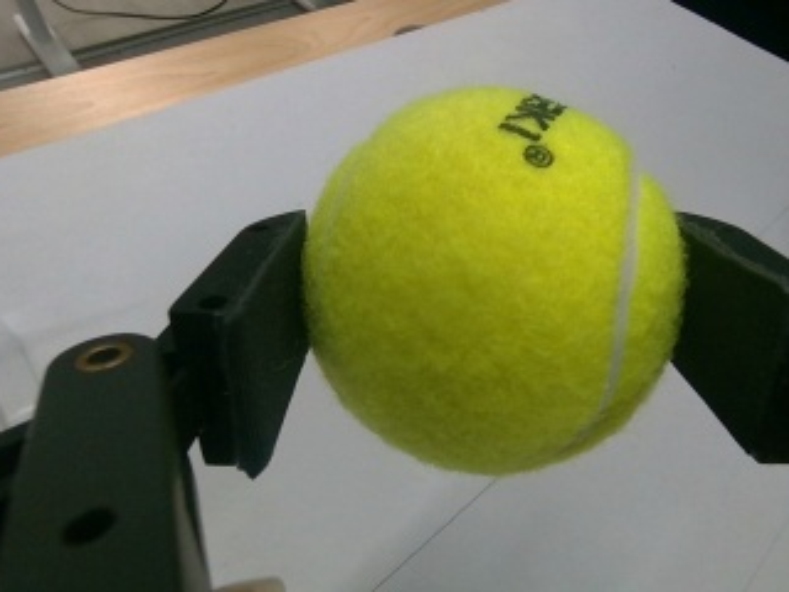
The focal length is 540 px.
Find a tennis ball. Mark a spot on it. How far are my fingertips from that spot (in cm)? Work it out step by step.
Where the fingertips would meet: at (474, 272), depth ~ 10.8 cm
Tennis ball: at (491, 260), depth ~ 6.1 cm
Forward = object depth - fingertip depth = 6.1 - 10.8 = -4.7 cm
Right of the fingertips ~ 0.0 cm
Down from the fingertips ~ 0.1 cm
Distance = sqrt(forward**2 + right**2 + down**2) = sqrt((-4.7)**2 + 0.0**2 + 0.1**2) = 4.7 cm
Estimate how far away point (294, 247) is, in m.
0.095
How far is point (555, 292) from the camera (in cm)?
6.2
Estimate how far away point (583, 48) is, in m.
0.455
